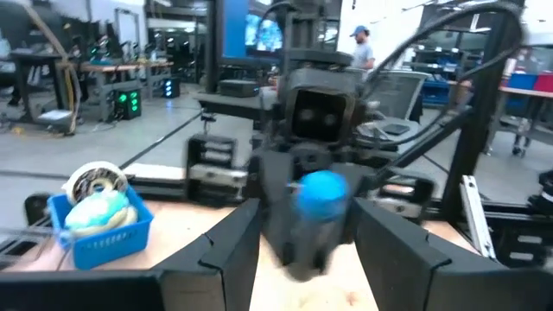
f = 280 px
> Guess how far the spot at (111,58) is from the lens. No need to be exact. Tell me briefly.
It's about 421 centimetres away.
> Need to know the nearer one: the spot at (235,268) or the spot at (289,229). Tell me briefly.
The closer one is the spot at (235,268).
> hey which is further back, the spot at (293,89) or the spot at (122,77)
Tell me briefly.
My answer is the spot at (122,77).
